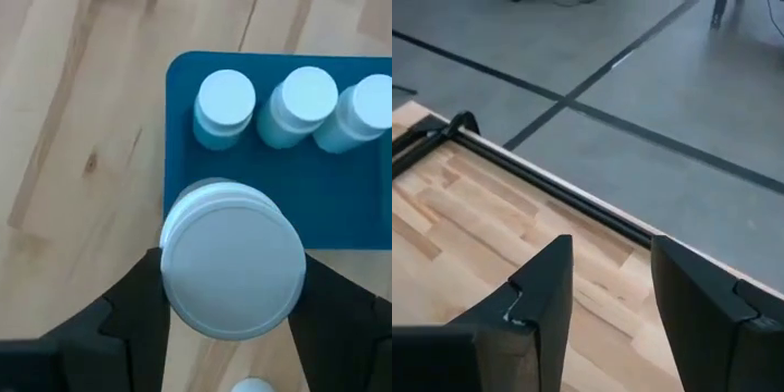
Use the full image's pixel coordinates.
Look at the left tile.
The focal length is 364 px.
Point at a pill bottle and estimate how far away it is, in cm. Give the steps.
Position in the image: (233, 258)
Opposite edges: (160, 259), (305, 259)
Size in the image = 305 - 160 = 145 px
Actual size ~ 3.6 cm
Depth = focal length * actual size / size in the image = 364 * 3.6 / 145 = 9.0 cm
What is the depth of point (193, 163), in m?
0.294
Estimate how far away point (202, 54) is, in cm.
23.1
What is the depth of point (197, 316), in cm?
8.9
